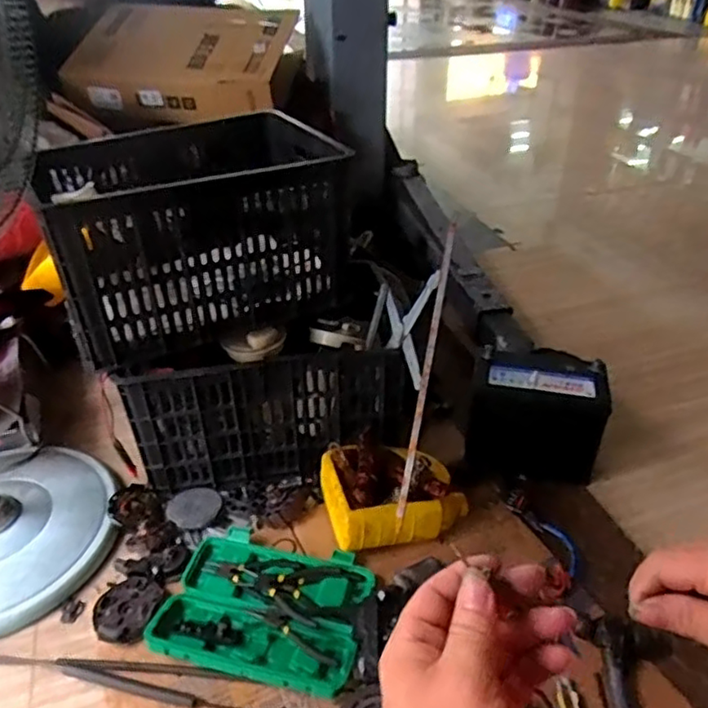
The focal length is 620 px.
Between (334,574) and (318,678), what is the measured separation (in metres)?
0.169

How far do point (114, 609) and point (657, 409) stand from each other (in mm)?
1151

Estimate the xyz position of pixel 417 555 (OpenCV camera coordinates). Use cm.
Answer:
(10.3, 32.8, 101.3)

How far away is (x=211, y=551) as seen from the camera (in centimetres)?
102.1

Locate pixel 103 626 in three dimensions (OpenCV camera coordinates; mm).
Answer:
(-369, 402, 917)

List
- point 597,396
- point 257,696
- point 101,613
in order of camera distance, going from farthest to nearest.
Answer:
point 597,396 > point 101,613 > point 257,696

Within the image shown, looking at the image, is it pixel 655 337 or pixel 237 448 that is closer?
pixel 237 448

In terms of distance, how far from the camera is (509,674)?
0.332m

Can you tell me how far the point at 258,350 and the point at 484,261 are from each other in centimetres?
100.2

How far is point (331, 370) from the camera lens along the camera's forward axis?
3.558 ft

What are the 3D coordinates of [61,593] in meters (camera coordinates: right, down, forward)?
(-0.471, 0.385, 1.000)

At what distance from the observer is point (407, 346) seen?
1.012 m

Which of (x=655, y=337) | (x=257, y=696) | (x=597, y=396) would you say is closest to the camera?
(x=257, y=696)

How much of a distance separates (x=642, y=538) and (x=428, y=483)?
0.408m

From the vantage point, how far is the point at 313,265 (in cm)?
111.2

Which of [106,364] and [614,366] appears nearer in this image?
[106,364]

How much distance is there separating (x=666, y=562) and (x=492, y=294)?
1.230 meters

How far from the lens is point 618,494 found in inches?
45.59

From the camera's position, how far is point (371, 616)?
34.35 inches

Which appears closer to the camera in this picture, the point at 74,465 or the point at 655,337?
the point at 74,465

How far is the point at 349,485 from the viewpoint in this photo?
1046 millimetres

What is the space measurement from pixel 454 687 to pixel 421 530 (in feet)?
2.529

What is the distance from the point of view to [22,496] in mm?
1117
